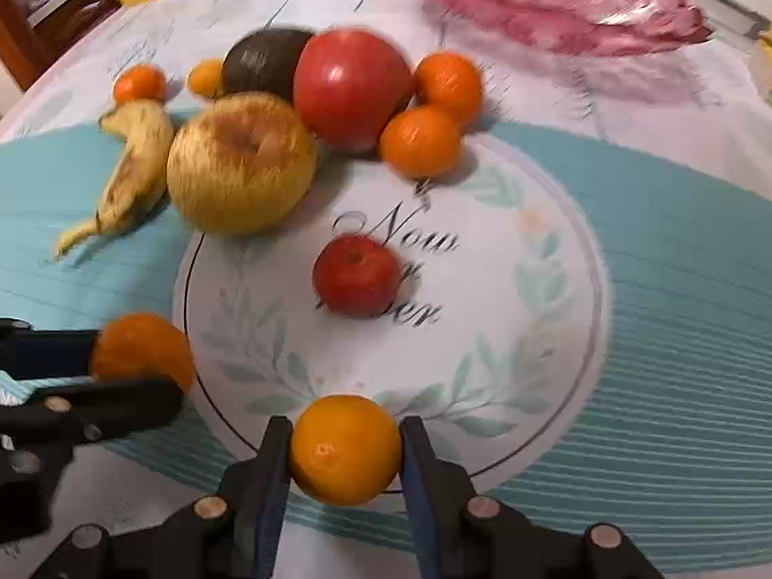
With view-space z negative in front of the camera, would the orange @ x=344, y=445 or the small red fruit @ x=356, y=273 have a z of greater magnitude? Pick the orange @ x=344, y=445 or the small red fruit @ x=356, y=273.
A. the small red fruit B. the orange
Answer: A
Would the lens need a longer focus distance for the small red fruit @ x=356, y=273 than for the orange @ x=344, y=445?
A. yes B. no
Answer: A
